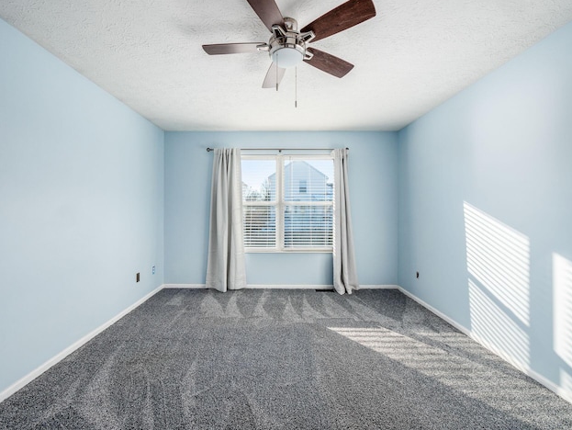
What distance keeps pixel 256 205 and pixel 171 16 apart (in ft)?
8.80

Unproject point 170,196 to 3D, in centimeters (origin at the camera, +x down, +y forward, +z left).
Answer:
(-28, 409, 174)

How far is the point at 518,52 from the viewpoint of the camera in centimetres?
204

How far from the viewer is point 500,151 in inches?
87.9

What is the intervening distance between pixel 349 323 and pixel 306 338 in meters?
0.58

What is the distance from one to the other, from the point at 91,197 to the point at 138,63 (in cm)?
128

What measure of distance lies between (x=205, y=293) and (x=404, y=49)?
11.8 feet

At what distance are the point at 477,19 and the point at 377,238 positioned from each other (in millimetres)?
2885

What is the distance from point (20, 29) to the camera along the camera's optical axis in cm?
182

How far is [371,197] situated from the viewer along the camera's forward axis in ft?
13.5

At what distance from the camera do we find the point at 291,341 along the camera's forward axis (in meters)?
2.51

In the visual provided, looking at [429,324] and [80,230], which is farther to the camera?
[429,324]

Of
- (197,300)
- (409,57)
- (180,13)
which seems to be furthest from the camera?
(197,300)

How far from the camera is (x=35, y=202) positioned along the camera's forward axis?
1960mm

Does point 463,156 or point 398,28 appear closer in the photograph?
point 398,28

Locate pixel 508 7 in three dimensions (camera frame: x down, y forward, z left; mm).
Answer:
(-1226, 1614, -1316)

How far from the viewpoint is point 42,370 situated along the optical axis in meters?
2.00

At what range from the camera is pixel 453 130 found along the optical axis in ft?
9.29

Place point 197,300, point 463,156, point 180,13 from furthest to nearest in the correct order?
point 197,300 > point 463,156 > point 180,13

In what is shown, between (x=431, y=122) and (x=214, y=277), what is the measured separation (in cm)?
353

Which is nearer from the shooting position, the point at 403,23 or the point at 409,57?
the point at 403,23

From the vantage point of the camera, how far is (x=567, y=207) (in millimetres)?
1726

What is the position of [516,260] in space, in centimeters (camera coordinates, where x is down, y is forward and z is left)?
(35, 208, -176)
